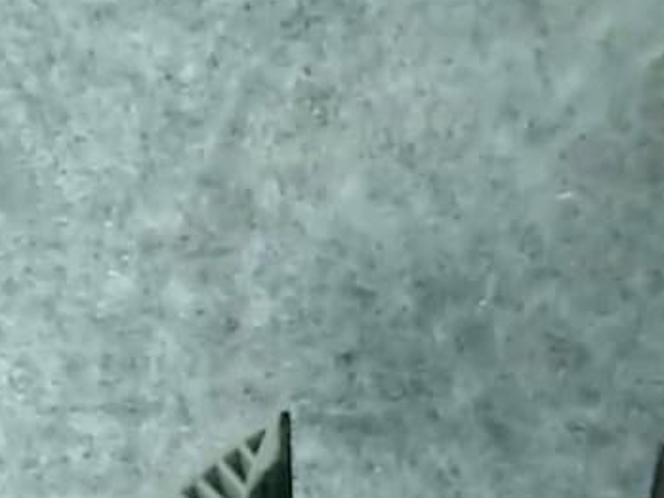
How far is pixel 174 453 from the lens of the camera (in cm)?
14.2

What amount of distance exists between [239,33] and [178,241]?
34 millimetres

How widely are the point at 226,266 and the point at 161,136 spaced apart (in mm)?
22

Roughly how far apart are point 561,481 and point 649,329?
29 millimetres

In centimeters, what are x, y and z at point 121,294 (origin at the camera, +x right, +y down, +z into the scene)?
(-3.4, 0.8, 14.2)

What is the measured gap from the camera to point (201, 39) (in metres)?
0.139

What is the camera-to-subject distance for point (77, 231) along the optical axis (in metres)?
0.142

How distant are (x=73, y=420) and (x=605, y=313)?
0.089m

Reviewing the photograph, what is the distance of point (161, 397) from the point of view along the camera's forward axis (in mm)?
142

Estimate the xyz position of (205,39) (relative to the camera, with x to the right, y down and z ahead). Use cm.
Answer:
(-1.9, -3.2, 13.9)

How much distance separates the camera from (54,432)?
0.143 m

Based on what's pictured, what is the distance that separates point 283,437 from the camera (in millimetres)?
117

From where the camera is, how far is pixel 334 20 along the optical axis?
0.138 m

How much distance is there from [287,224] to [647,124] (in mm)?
59

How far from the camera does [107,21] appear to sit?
14.0 centimetres

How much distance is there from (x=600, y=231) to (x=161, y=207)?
2.76 inches

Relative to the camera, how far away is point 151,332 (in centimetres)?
14.1

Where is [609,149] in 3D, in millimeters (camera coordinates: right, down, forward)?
(44, -16, 136)
